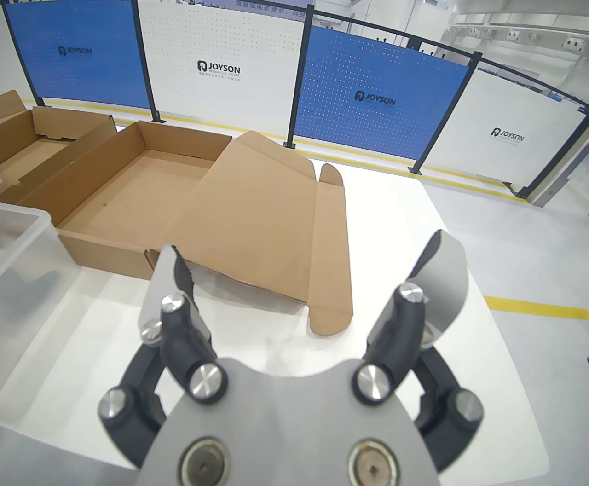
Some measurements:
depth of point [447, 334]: 1 ft
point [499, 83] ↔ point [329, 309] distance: 9 ft
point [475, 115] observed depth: 7 ft
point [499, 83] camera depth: 6 ft
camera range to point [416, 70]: 6 ft
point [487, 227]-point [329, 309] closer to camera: Point [329, 309]
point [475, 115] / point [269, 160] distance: 9 ft
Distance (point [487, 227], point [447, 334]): 8 ft
